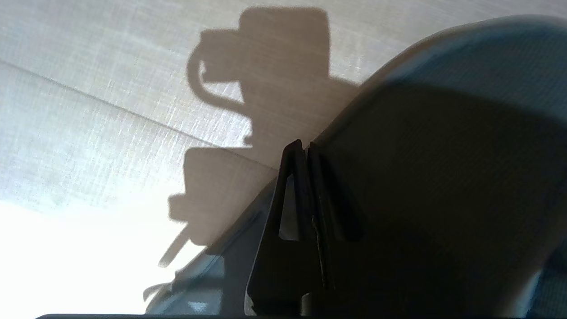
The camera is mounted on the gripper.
> Distance of the spot at (274, 34) from the lens?
Seen from the camera, the spot at (274, 34) lies at a depth of 130 mm.
> I want to know how far the spot at (278, 72) is from the camera.
The distance from the camera to the spot at (278, 72) is 132 mm.
> In this photo, does the spot at (62, 150) lie less than 210 mm from the point the shot was taken from?
yes
> Depth to the spot at (56, 255), please.
In this image, the depth of the spot at (56, 255) is roughly 144 mm.
> Tell me if the spot at (413, 54) is nearer to the camera than 89 mm.
no
> From the camera, how far is the spot at (188, 79)?
The estimated depth of the spot at (188, 79) from the camera is 133 mm.
> what depth is the spot at (121, 42) at
Looking through the camera, the spot at (121, 42) is about 130 mm away.
> How distant is the spot at (188, 79) from the spot at (413, 54)?
The estimated distance from the spot at (188, 79) to the spot at (413, 54) is 104 mm.
